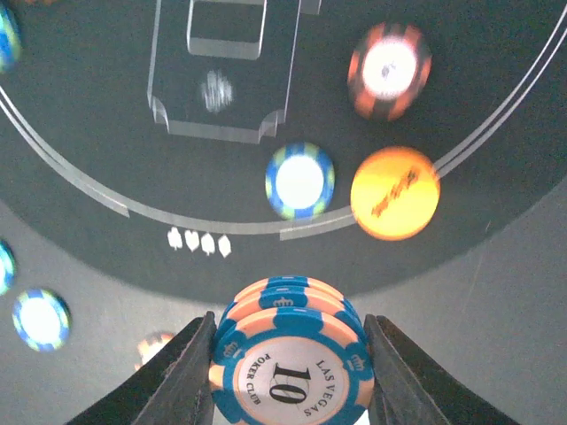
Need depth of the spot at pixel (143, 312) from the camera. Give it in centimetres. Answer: 22.8 centimetres
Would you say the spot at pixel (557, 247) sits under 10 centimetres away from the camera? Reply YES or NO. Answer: NO
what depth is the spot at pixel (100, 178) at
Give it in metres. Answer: 0.222 metres
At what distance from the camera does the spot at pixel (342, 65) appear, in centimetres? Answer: 20.0 centimetres
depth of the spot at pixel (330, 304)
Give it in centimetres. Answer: 8.3 centimetres
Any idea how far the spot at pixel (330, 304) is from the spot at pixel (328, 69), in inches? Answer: 6.2 inches
